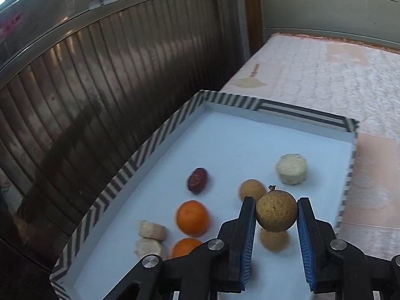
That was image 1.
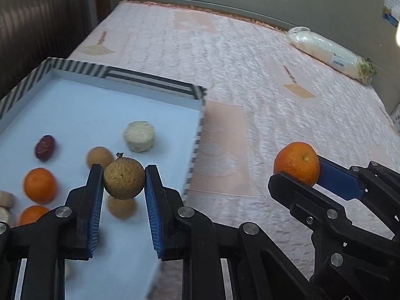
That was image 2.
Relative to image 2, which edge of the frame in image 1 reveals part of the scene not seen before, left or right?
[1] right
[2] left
2
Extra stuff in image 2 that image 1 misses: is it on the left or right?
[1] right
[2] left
1
